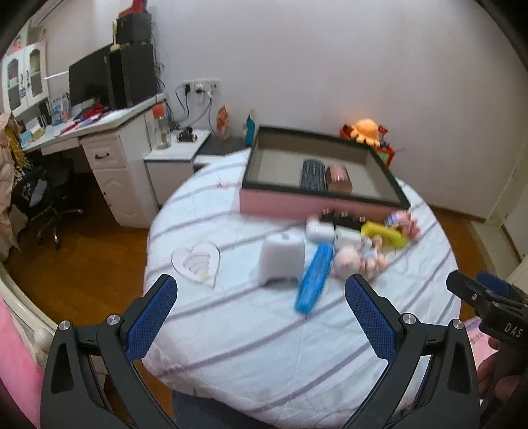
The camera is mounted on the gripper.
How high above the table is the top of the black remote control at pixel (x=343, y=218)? roughly 28 mm
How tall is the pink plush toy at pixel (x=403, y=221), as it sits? roughly 46 mm
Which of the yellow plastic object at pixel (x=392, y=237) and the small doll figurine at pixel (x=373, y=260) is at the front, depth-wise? the small doll figurine
